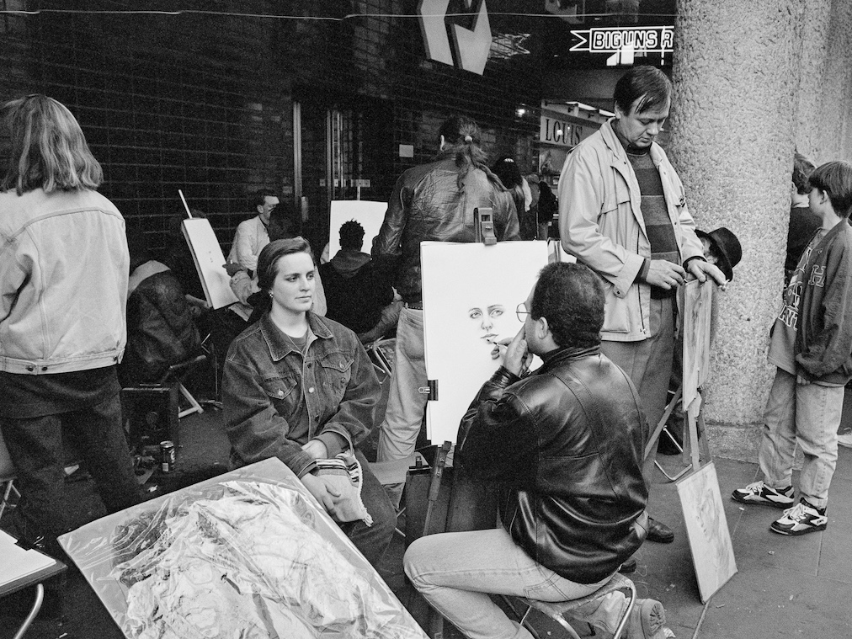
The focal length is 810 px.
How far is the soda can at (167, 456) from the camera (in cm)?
432.0
